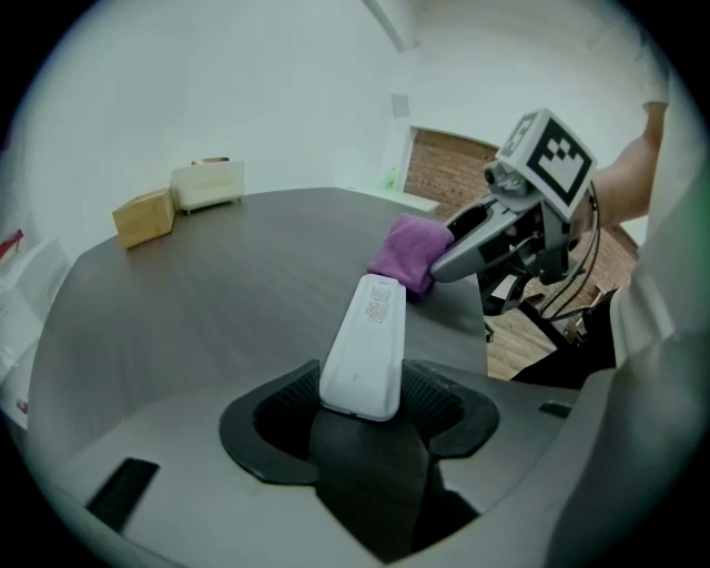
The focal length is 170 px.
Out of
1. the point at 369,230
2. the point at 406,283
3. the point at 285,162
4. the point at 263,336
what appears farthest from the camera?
the point at 285,162

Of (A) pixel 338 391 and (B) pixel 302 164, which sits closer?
(A) pixel 338 391

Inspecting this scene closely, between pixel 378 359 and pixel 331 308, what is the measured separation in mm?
73

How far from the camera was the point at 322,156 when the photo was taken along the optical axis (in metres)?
0.781

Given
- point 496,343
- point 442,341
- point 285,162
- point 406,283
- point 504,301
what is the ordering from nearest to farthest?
1. point 442,341
2. point 406,283
3. point 285,162
4. point 504,301
5. point 496,343

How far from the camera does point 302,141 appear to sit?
25.08 inches

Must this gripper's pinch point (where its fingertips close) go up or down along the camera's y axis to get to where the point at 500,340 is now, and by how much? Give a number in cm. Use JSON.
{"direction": "down", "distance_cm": 41.4}

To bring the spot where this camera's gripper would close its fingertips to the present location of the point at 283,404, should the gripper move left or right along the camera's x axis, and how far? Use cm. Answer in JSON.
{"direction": "left", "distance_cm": 3.9}

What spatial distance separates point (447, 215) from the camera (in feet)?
5.013

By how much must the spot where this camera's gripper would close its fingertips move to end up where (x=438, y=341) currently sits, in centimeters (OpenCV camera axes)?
(6.7, 0.3, 3.5)

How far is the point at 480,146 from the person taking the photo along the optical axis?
1087 mm

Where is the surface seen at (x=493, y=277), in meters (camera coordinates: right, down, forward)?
(0.734, -0.020, 0.779)

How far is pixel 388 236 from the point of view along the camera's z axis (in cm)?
18.1

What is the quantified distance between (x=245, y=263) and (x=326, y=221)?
22.5 cm

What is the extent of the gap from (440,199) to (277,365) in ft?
6.114

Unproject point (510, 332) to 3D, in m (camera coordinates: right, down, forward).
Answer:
(1.328, 0.446, 1.141)

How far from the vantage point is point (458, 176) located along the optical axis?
131.9cm

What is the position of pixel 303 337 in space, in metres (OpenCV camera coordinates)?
(-0.045, 0.045, 0.127)

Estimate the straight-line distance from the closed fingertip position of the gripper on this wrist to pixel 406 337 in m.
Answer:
0.049

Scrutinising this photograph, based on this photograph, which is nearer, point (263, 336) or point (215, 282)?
point (263, 336)

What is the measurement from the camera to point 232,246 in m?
0.223

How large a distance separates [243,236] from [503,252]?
14.11 inches

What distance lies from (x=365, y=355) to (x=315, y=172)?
3.195ft

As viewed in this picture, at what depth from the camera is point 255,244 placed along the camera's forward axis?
0.236 m

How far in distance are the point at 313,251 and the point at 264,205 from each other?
0.331 metres

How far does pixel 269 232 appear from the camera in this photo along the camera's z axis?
0.279m

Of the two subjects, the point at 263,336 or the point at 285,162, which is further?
the point at 285,162
